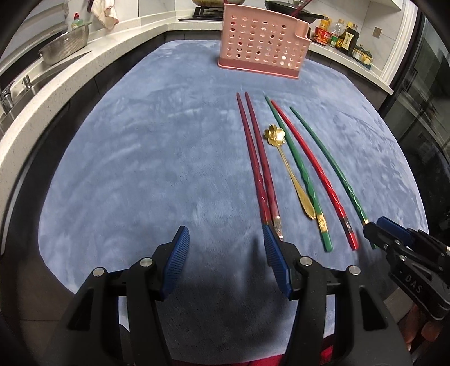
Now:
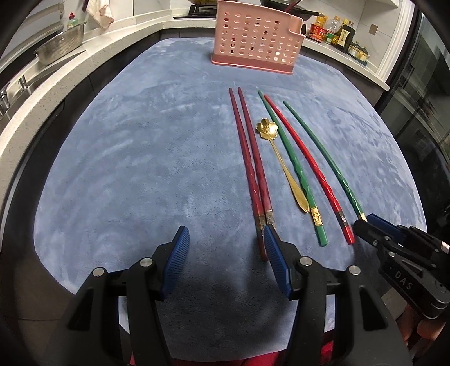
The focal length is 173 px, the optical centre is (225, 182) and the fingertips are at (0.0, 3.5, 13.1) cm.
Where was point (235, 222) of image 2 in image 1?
[243, 229]
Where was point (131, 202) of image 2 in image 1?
[139, 207]
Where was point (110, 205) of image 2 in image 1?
[117, 209]
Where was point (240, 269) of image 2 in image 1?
[247, 274]
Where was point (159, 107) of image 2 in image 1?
[166, 112]
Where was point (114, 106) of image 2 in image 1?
[120, 109]
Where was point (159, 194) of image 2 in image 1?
[168, 200]
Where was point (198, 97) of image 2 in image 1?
[205, 101]
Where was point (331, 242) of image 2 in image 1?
[335, 247]
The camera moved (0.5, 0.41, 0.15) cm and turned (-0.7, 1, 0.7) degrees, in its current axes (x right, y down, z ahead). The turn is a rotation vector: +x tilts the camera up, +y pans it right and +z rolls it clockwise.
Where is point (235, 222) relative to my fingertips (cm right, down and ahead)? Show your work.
Match in image 1: (243, 229)
Lens distortion: small
With the camera's turn undone = (243, 229) rotated by (0.7, -1, -0.7) degrees = (240, 226)
Shift in x = 240 - 235 = 5 px, too small to triangulate
Estimated depth ≈ 14.5 cm
Right of the camera = (x - centre x) · depth / focal length = (235 - 225) · 14.5 / 173 = 0.8 cm
Down from the camera = (y - centre y) · depth / focal length = (222 - 182) · 14.5 / 173 = 3.4 cm
From the fingertips = (right, down, depth) - fingertips = (0.8, 3.4, 14.5) - (0.0, 3.5, 13.1) = (0.8, -0.1, 1.4) cm
Would the fingertips close on that exact spot? maybe
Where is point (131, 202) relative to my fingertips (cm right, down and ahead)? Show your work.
Match in image 1: (139, 207)
Lens distortion: too large to triangulate
Estimated depth ≈ 14.2 cm
Right of the camera ≈ -8.7 cm
Down from the camera ≈ 1.8 cm
From the fingertips = (right, down, depth) - fingertips = (-8.7, 1.8, 14.2) - (0.0, 3.5, 13.1) = (-8.7, -1.7, 1.1) cm
Would the fingertips close on that exact spot? no
